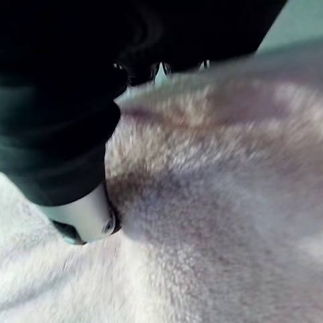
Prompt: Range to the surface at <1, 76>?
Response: 9.0 centimeters from the camera.

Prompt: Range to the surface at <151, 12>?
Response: 14.3 centimeters from the camera.

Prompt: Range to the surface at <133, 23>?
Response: 11.7 centimeters from the camera.

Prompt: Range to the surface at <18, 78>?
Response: 9.4 centimeters from the camera.

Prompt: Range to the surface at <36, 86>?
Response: 9.9 centimeters from the camera.

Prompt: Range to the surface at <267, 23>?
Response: 22.3 centimeters from the camera.

